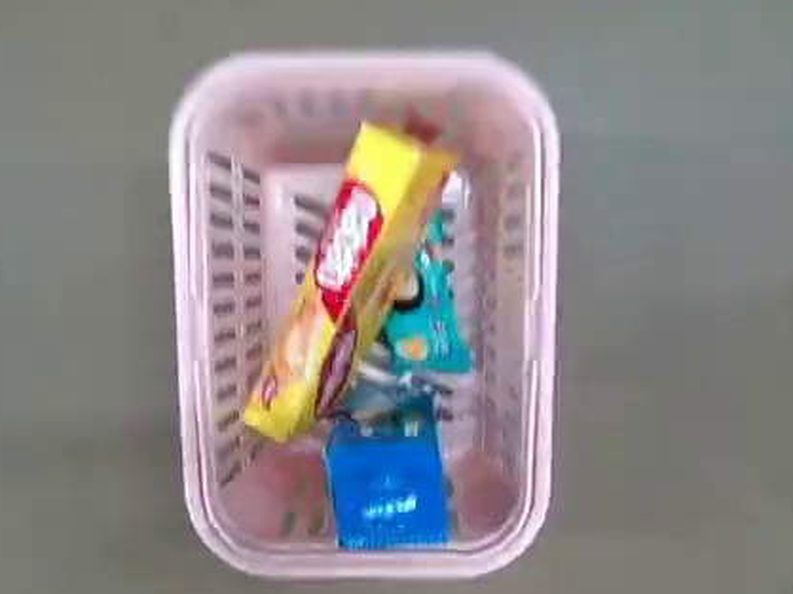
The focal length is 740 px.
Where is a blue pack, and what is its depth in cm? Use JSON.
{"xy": [386, 462], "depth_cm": 37.0}
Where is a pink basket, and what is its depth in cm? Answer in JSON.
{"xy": [268, 120], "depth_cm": 43.4}
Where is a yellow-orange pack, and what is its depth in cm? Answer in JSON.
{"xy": [393, 177], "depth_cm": 39.7}
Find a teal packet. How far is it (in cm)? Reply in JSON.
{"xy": [424, 338], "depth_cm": 50.3}
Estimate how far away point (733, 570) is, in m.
0.569
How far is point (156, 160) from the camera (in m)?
0.523
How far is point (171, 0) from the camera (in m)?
0.508
